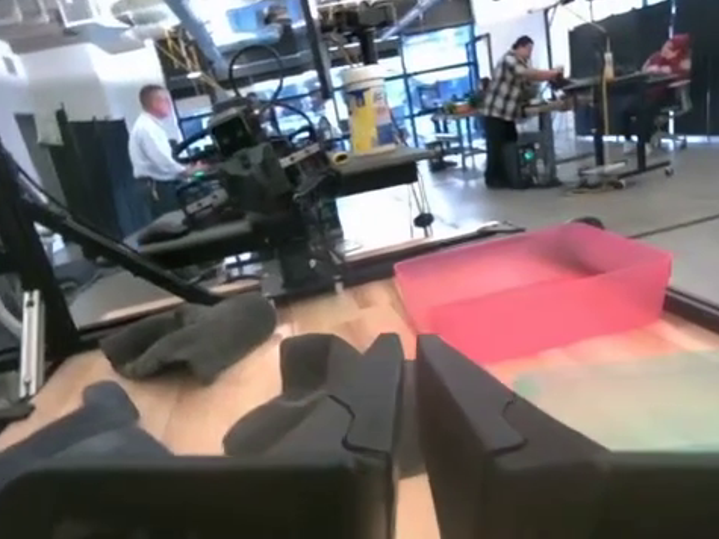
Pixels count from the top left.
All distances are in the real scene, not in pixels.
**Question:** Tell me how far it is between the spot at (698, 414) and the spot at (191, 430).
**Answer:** 42.7 cm

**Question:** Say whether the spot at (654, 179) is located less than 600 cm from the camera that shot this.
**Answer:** Yes

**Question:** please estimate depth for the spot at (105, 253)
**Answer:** 70.7 cm

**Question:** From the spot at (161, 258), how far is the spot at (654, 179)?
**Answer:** 480.5 cm

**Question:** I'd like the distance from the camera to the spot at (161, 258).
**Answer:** 106.3 cm

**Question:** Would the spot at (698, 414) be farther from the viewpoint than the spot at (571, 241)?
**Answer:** No

